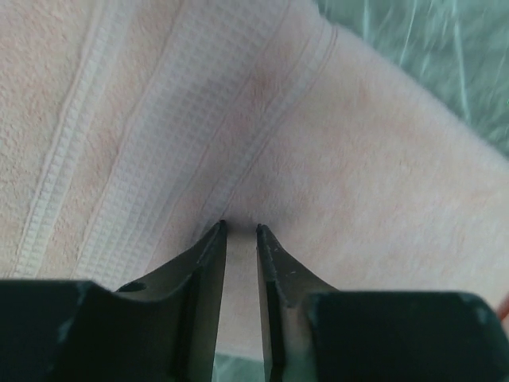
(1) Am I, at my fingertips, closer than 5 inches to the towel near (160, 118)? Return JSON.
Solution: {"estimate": true}
